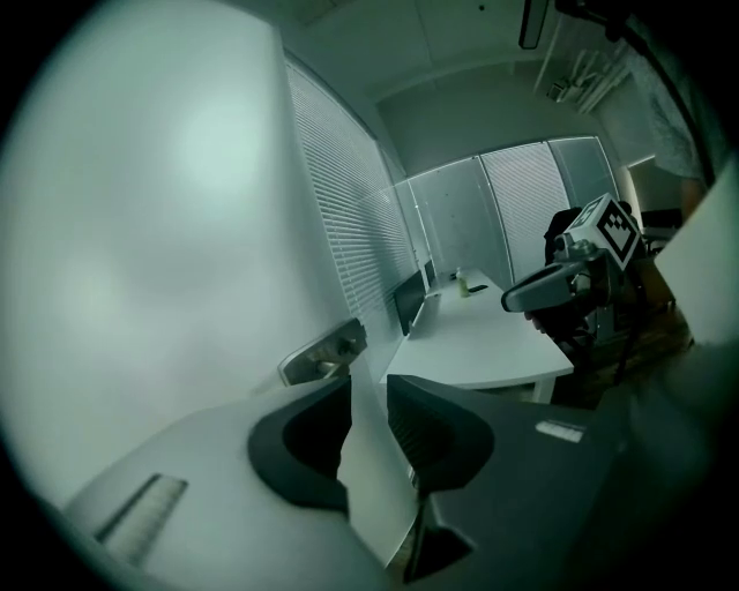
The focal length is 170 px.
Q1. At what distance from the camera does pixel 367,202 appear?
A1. Roughly 859 mm.

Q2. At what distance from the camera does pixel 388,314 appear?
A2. Roughly 788 mm.

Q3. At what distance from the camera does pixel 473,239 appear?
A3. Roughly 2239 mm.

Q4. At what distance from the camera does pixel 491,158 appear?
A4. Roughly 1819 mm.

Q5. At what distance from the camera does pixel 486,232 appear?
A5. Roughly 2132 mm.

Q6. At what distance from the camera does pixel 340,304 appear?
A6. Roughly 504 mm.

